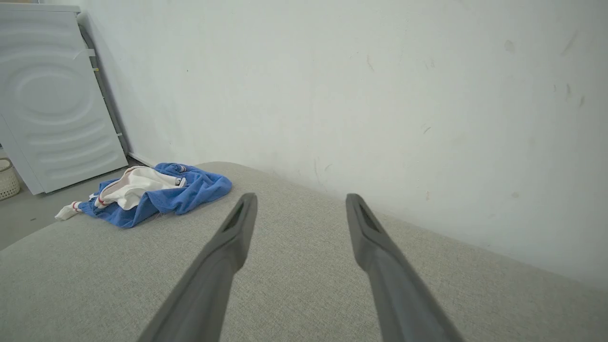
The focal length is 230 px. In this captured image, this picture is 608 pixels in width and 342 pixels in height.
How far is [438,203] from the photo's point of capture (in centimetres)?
43.6

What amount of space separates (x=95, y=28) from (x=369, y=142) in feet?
5.217

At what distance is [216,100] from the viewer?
758 millimetres

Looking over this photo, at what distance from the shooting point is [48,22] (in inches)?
41.32

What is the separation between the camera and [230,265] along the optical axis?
8.0cm

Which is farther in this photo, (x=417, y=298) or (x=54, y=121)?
(x=54, y=121)

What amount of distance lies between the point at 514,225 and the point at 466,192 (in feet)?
0.282

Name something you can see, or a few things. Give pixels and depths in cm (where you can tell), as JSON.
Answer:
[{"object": "basket", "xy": [7, 178]}, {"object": "garment", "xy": [190, 193], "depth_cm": 39.7}]

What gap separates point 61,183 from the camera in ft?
4.260

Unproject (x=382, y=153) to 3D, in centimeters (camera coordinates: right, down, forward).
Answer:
(16.4, -3.5, 47.1)

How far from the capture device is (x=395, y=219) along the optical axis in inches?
15.17

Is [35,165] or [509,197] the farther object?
[35,165]

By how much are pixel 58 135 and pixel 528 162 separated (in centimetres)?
187.1

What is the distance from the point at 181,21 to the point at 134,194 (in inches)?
24.21

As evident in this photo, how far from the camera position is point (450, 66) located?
344 millimetres

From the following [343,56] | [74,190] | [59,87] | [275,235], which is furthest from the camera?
[74,190]

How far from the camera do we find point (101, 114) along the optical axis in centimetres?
133.5

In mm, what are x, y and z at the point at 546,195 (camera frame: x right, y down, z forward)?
(363, 36, 327)
